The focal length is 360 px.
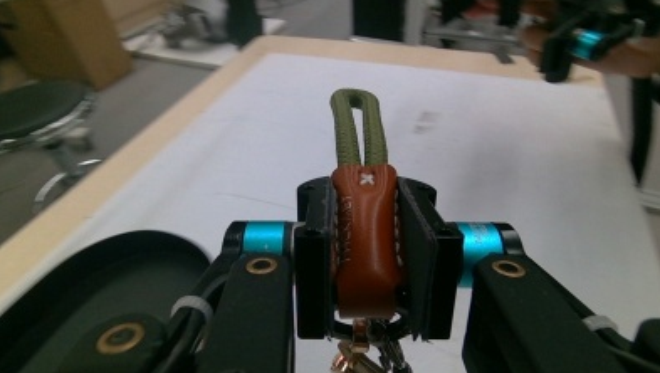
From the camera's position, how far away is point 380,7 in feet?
7.264

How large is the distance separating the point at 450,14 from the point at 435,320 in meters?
0.289

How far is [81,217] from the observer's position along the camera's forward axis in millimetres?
383

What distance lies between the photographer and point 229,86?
0.592m

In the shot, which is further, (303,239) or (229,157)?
(229,157)

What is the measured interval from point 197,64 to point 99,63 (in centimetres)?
53.7

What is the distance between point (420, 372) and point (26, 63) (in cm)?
264.0

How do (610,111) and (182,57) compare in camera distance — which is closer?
(610,111)

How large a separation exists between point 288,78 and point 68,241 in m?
0.366

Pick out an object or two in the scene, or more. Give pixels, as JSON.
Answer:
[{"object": "keyring", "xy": [366, 234]}]

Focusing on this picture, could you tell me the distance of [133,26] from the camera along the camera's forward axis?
2753 millimetres

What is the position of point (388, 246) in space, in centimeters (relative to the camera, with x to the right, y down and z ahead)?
(1.4, 1.4, 8.7)

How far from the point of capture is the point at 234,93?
53.8 cm

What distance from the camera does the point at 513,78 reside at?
53.5 centimetres

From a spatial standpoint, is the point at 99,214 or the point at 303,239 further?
the point at 99,214

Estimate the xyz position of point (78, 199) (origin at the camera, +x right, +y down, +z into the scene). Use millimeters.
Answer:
(-287, 14, 407)

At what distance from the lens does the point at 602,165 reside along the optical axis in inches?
15.05

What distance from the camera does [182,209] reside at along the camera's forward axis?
0.365m
